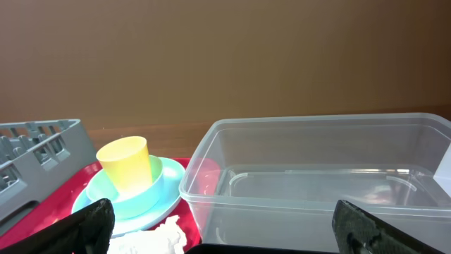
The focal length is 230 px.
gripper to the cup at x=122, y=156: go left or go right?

left

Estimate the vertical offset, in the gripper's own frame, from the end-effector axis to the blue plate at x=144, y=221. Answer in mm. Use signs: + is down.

186

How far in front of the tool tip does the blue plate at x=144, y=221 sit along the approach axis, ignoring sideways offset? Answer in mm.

166

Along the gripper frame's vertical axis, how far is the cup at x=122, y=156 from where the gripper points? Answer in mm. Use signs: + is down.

119

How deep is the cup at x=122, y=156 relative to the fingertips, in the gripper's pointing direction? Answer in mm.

231

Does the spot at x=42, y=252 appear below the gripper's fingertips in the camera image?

yes

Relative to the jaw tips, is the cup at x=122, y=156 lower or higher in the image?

higher

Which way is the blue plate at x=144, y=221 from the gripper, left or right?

left

